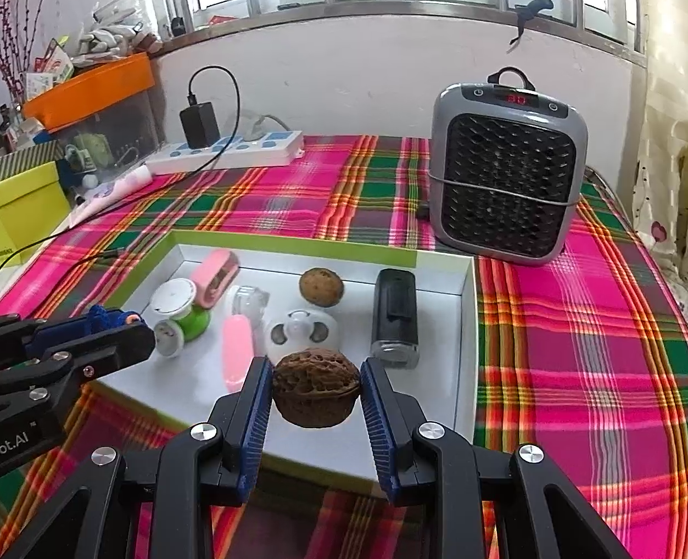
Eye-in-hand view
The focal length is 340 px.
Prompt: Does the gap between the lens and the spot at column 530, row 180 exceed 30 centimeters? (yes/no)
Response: No

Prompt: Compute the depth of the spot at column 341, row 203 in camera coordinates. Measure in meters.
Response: About 0.333 meters.

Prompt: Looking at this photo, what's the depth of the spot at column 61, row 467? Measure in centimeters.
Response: Looks like 13.5 centimeters.

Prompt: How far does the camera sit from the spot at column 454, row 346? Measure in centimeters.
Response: Roughly 19.9 centimeters from the viewpoint.

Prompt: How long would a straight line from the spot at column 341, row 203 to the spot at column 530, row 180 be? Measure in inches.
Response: The distance is about 7.4 inches.

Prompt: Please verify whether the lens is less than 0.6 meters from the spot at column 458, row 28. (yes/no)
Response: Yes

